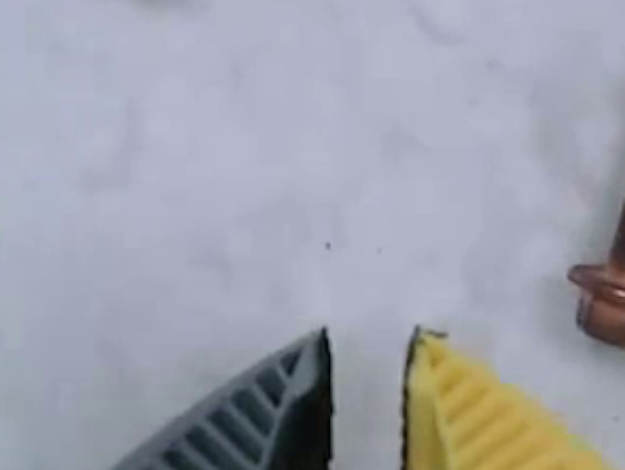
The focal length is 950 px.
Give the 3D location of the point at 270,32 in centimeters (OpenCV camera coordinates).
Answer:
(-0.7, -3.4, 16.2)

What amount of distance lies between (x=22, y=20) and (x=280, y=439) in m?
0.102

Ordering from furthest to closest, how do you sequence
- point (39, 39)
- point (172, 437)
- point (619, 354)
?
1. point (39, 39)
2. point (619, 354)
3. point (172, 437)

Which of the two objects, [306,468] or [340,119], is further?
[340,119]

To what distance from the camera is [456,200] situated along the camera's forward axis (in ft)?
0.516

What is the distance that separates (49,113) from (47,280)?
3.1 centimetres

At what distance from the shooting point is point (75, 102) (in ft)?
0.575

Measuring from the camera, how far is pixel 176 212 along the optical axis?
0.173 meters

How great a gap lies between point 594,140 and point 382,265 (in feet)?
0.136

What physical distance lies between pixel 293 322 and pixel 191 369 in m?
0.022

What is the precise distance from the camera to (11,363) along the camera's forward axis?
0.190 meters

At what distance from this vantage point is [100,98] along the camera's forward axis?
17.4cm

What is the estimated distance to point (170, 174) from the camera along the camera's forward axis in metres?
0.172

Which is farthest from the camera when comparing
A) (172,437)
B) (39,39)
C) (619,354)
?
(39,39)

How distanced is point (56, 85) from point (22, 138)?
0.040 feet

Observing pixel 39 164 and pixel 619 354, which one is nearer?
pixel 619 354

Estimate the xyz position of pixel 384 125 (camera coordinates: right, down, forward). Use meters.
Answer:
(0.012, -0.018, 0.159)

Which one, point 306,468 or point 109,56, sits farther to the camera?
point 109,56

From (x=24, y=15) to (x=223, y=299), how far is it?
61mm

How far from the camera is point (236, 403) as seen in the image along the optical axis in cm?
11.4

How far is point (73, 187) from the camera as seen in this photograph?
0.179 m

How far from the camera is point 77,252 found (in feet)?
0.594

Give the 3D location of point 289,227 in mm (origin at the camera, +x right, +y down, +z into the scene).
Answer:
(-4, -1, 167)
